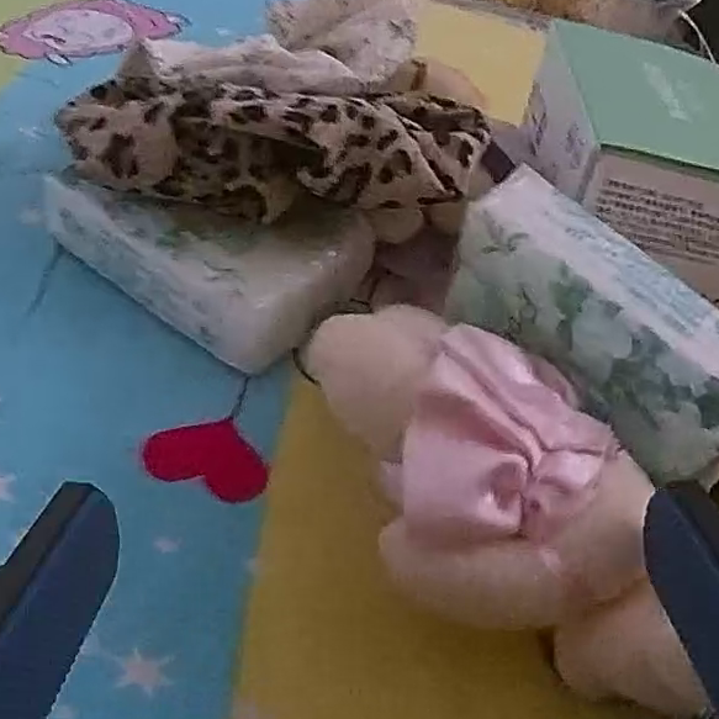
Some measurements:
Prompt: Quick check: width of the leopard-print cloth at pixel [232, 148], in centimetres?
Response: 3 cm

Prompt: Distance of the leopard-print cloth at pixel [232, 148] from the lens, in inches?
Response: 6 in

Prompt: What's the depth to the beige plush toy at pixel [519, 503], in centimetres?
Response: 12 cm

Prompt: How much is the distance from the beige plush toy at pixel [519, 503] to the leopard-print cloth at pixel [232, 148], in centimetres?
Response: 10 cm

